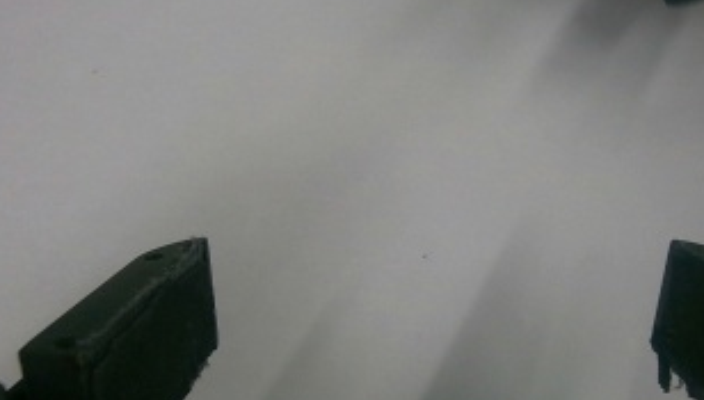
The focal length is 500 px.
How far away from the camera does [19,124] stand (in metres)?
0.16

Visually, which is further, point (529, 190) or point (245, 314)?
point (529, 190)

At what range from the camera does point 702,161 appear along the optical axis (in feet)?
0.58

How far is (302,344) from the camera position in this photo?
0.13 meters

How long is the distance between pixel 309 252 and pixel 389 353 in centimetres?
3.7

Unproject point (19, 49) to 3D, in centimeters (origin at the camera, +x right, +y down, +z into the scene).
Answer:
(-11.3, -5.1, 18.1)

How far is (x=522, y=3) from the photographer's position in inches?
8.56

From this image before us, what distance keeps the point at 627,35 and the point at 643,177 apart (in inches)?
3.08

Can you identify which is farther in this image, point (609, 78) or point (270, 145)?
point (609, 78)

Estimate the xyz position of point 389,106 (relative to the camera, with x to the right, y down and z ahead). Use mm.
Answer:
(14, -33, 179)

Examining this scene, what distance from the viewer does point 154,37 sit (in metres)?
0.19

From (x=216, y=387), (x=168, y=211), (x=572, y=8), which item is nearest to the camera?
(x=216, y=387)

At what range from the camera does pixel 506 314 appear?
14.0cm

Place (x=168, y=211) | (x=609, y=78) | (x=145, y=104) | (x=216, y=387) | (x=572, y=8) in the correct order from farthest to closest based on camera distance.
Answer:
1. (x=572, y=8)
2. (x=609, y=78)
3. (x=145, y=104)
4. (x=168, y=211)
5. (x=216, y=387)

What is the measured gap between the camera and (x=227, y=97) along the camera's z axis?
0.18m

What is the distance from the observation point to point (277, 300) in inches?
5.44

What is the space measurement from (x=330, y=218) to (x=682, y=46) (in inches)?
7.06

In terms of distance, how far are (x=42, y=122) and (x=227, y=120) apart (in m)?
0.06

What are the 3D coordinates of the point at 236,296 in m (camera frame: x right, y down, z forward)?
(-0.032, 0.027, 0.138)

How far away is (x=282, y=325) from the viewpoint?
0.441 feet

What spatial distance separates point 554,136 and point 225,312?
12.8 cm

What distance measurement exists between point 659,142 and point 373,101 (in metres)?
0.11

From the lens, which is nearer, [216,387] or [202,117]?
[216,387]
